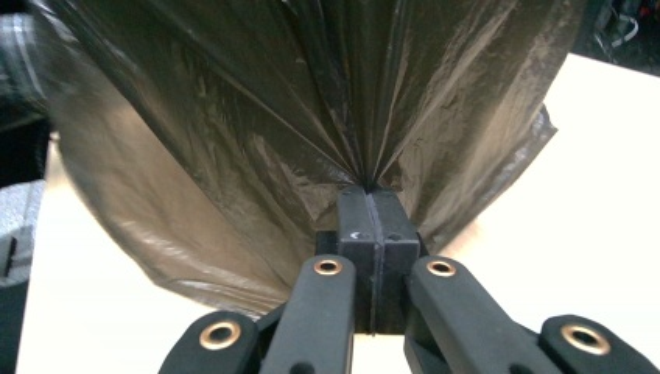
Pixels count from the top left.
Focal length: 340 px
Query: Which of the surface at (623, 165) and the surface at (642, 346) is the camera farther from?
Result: the surface at (623, 165)
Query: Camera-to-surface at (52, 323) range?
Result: about 0.212 m
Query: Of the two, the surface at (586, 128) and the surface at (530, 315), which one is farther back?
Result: the surface at (586, 128)
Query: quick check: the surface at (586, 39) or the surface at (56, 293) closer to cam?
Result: the surface at (56, 293)
